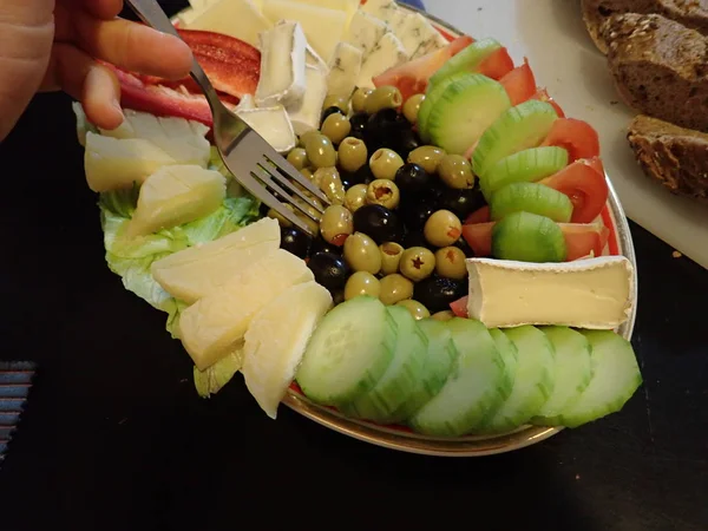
Checking: how far is the cucumber slice at (x=465, y=384) from my camera right now?
(A) 70 centimeters
(B) 34 centimeters
(B)
Now find how far the red tomato wedge at (x=571, y=234) is from the tomato slice at (x=420, y=69).
(A) 6 centimeters
(B) 9 centimeters
(C) 4 centimeters
(D) 13 centimeters
(D)
What's the straight distance from pixel (x=485, y=381) over to the white cheese slice at (x=551, y=293)?
(A) 6 centimeters
(B) 12 centimeters
(C) 24 centimeters
(D) 51 centimeters
(A)
